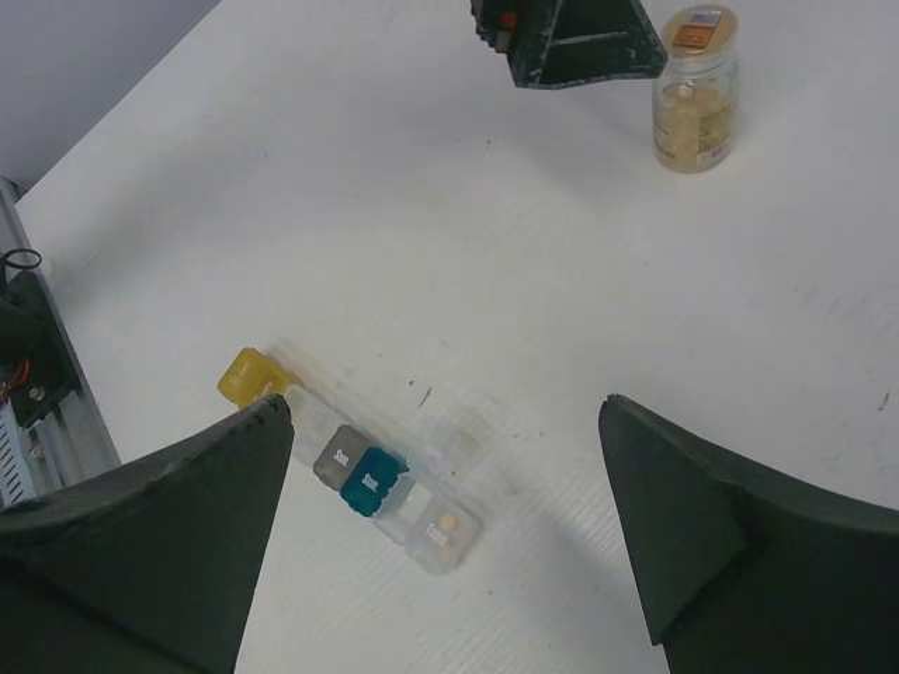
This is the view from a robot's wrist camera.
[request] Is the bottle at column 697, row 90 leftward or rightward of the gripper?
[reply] Right
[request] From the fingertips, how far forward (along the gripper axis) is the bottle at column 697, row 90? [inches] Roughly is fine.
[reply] 9 inches
